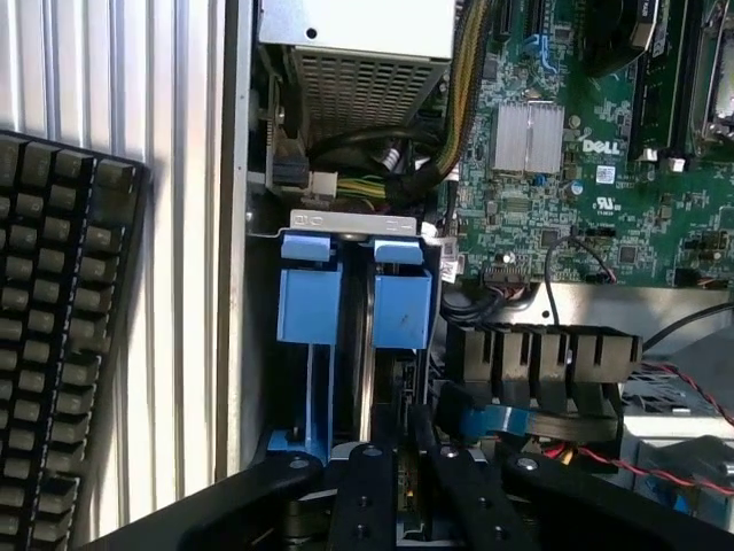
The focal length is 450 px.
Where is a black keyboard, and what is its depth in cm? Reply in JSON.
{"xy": [72, 201], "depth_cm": 26.8}
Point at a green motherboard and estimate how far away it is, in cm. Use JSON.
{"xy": [656, 220], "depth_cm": 31.2}
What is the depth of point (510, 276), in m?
0.305
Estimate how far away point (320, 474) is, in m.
0.100
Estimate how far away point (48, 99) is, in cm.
29.5
